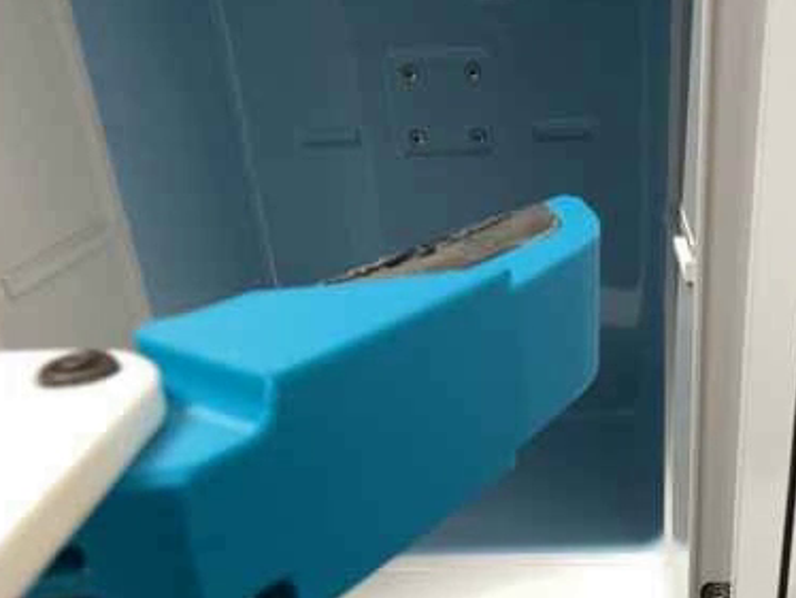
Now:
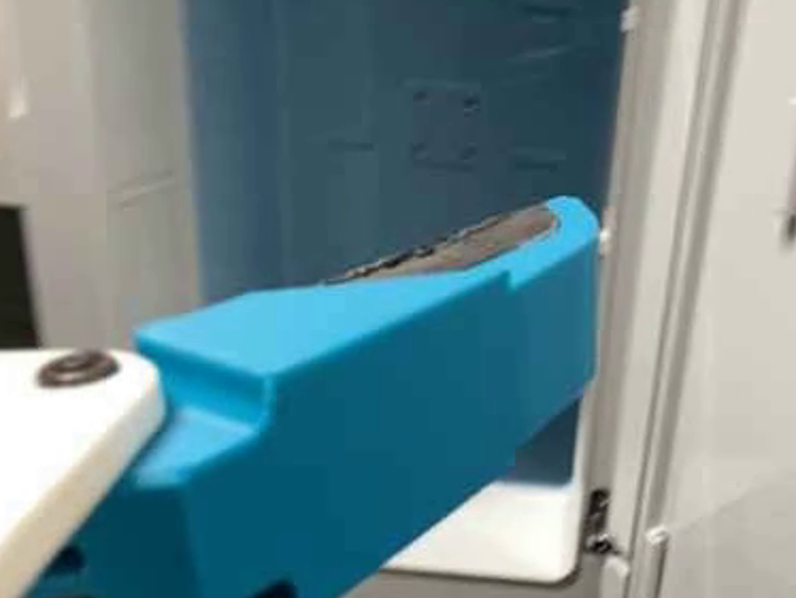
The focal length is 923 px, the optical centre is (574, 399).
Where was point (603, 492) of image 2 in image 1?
[719, 584]
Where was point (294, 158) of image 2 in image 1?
[266, 168]
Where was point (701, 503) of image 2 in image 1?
out of view
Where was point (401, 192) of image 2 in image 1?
[401, 192]
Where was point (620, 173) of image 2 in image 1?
[705, 164]
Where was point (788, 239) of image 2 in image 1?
out of view
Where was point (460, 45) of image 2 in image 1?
out of view
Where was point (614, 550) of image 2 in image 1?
out of view
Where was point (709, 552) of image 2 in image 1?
out of view
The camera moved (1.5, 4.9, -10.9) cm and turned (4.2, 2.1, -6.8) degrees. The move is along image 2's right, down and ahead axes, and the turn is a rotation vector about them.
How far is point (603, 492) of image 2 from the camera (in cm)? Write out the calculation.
Match in image 1: (719, 584)
Lens distortion: small
With the camera's turn undone = (719, 584) rotated by (-4.2, -2.1, 6.8) degrees = (660, 669)
Disparity in y = 669 − 492 = 177 px
Pixels from centre = 669 − 399 = 270 px
Depth = (focal length × move down − pixels from centre × move ahead) ÷ disparity = (923 × 4.9 − 270 × (-10.9)) ÷ 177 = (4522.7 − (-2943)) ÷ 177 = 7465.7 ÷ 177 = 42.2 cm
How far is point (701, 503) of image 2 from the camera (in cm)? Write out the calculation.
Match in image 1: out of view, so can't triangulate
Depth by eye ≈ 35.1 cm
